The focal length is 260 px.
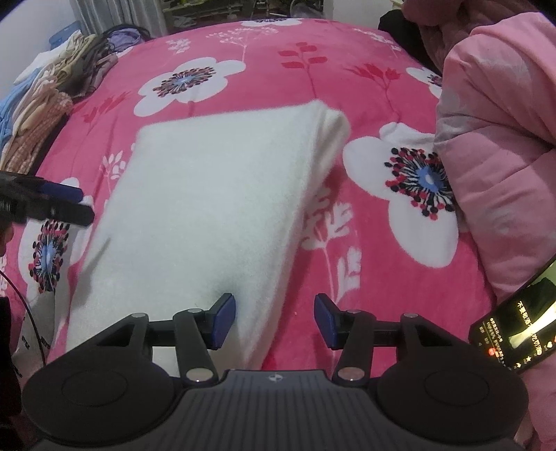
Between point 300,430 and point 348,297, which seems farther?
point 348,297

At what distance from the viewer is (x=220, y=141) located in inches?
8.41

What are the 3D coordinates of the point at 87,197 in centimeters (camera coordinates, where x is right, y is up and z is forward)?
(-26.6, 5.7, 29.3)

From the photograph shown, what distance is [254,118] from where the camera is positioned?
219 millimetres

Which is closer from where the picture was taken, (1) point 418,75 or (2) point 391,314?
(2) point 391,314

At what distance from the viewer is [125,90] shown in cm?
45.9

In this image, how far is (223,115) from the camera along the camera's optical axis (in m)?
0.233

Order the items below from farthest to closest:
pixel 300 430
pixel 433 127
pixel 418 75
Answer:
pixel 418 75, pixel 433 127, pixel 300 430

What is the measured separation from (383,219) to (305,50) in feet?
1.611

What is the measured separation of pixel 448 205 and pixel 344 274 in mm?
159

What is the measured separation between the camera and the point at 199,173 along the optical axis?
0.662 feet

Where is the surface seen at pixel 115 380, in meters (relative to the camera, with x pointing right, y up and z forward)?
(-0.038, -0.034, 0.046)

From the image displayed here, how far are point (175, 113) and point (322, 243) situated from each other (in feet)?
1.050

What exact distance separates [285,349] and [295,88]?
39.5cm

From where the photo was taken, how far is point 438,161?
0.302 metres

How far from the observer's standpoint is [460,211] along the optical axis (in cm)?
25.1

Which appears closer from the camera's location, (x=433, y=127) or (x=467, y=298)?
(x=467, y=298)

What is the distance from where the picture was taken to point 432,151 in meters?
0.311

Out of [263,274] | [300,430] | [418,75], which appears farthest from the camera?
[418,75]

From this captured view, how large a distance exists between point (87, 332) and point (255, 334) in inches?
5.95

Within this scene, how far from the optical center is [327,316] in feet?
0.346

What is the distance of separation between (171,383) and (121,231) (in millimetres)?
195

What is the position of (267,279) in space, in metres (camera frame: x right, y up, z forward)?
(-0.005, -0.026, 0.160)
